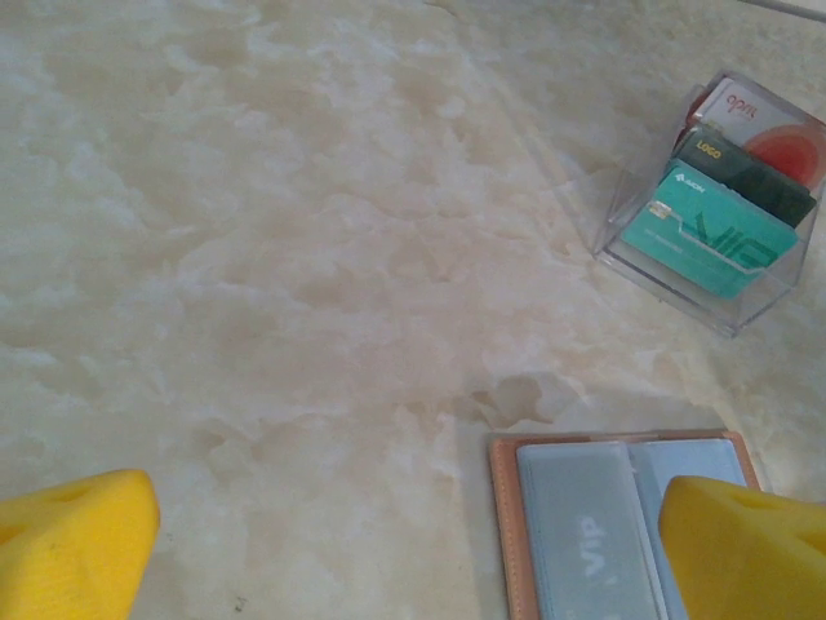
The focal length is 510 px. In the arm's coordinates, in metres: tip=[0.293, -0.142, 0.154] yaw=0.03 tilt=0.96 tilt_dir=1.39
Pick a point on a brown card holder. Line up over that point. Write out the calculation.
Brown card holder: pixel (506, 487)
Where the gripper would land: (309, 538)
Gap right in the picture ≈ 0.090 m
Gap up in the picture ≈ 0.024 m
Picture right, in the arm's axes = (cos(yaw), sin(yaw)) = (cos(0.03), sin(0.03)) = (1.000, 0.030)
Picture up, in the arm's axes = (-sin(yaw), cos(yaw)) = (-0.030, 1.000)
Move = gap right · picture right + gap up · picture up = 0.090 · (1.000, 0.030) + 0.024 · (-0.030, 1.000) = (0.089, 0.027) m
Goal = tip + move = (0.293, -0.142) + (0.089, 0.027) = (0.382, -0.115) m
Distance to move = √(0.089² + 0.027²) = 0.093 m
Lined up to begin with (within 0.02 m)? 0.093 ≥ 0.02, so no
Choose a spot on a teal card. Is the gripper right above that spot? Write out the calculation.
Teal card: pixel (704, 231)
Where the gripper would land: (309, 538)
Gap right in the picture ≈ 0.217 m
Gap up in the picture ≈ 0.175 m
Picture right, in the arm's axes = (cos(yaw), sin(yaw)) = (cos(0.03), sin(0.03)) = (1.000, 0.030)
Picture up, in the arm's axes = (-sin(yaw), cos(yaw)) = (-0.030, 1.000)
Move = gap right · picture right + gap up · picture up = 0.217 · (1.000, 0.030) + 0.175 · (-0.030, 1.000) = (0.212, 0.182) m
Goal = tip + move = (0.293, -0.142) + (0.212, 0.182) = (0.505, 0.040) m
Distance to move = √(0.212² + 0.182²) = 0.279 m
Lined up (within 0.02 m)? 0.279 ≥ 0.02, so no
